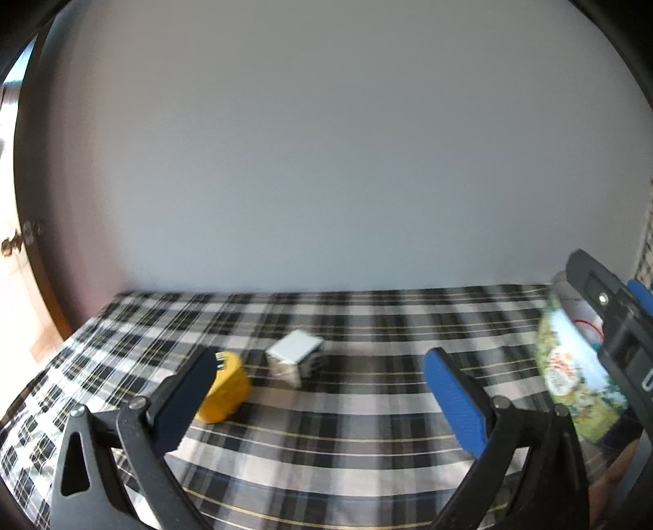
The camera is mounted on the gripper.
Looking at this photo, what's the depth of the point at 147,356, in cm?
about 23.4 centimetres
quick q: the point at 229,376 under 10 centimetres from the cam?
no
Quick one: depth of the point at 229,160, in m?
about 0.288 metres
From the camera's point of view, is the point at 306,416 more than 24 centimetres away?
no
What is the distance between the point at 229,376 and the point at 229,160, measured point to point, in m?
about 0.264 metres
